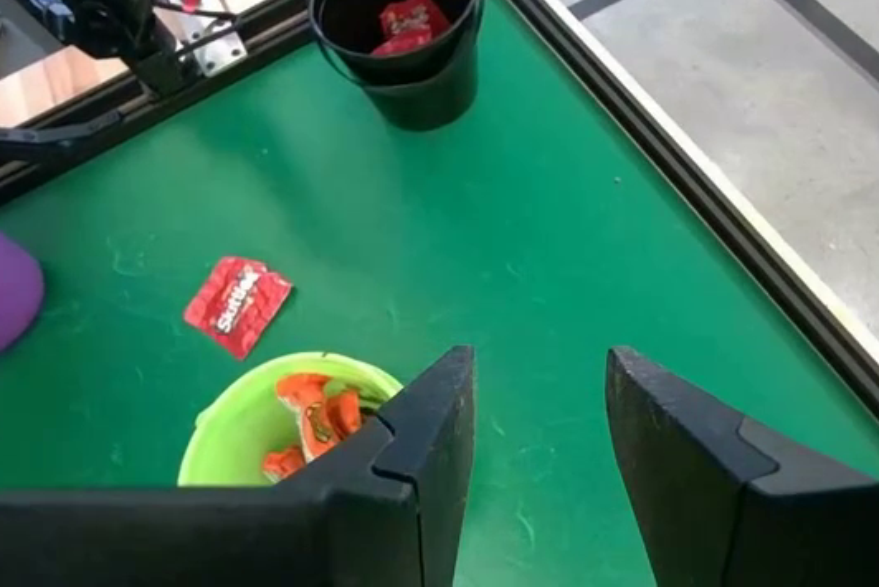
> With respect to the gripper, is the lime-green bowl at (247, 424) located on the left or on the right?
Left
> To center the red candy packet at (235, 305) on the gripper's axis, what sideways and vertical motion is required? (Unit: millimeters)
249 mm left, 127 mm down
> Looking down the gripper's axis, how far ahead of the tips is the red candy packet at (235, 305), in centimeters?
Approx. 34.7 cm
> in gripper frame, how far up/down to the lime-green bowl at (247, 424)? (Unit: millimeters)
156 mm down
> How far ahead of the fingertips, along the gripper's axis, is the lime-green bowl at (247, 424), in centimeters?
Approx. 20.7 cm
